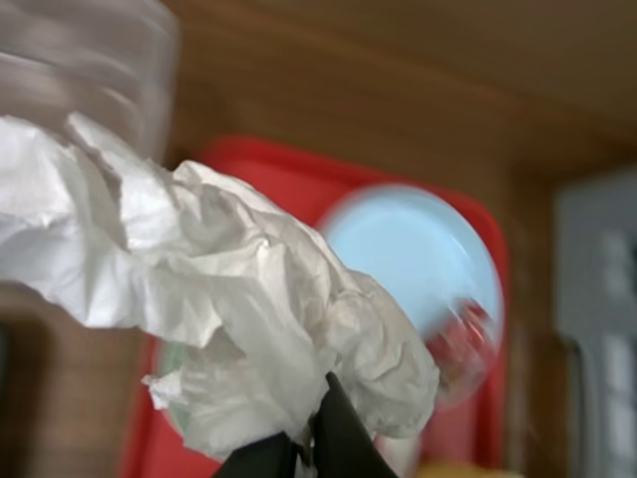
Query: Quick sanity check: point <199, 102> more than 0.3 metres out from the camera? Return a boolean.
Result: true
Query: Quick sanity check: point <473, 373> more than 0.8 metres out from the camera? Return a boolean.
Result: false
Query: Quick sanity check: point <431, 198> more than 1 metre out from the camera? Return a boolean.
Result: false
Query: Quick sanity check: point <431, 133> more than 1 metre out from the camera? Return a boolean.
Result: false
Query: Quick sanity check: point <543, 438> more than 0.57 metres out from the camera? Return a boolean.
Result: false
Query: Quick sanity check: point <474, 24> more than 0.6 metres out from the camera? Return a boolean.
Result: false
